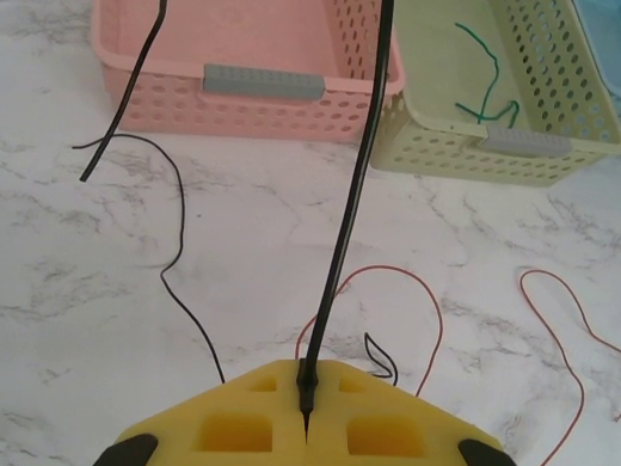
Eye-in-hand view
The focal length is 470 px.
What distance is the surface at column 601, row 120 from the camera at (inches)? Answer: 16.2 in
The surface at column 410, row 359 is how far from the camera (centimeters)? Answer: 33.9 cm
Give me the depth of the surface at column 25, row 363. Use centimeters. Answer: 26.4 cm
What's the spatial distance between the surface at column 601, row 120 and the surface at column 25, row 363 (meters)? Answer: 0.479 m
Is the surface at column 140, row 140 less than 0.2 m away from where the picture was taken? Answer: Nope
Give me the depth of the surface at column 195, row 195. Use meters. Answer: 0.343 m
